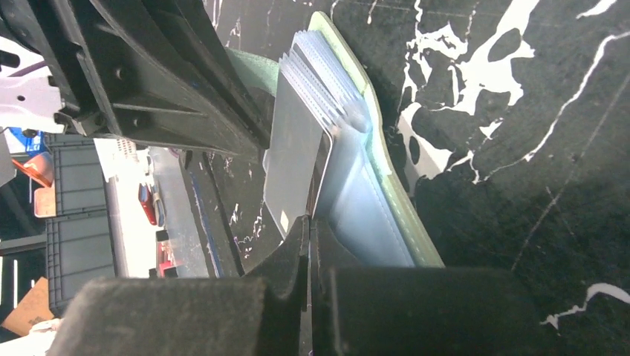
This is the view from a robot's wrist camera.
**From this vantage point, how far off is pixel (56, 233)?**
Around 2.085 m.

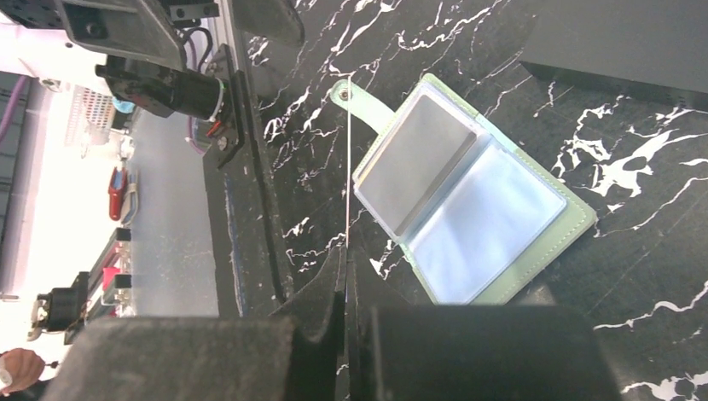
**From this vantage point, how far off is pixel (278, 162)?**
Around 0.411 m.

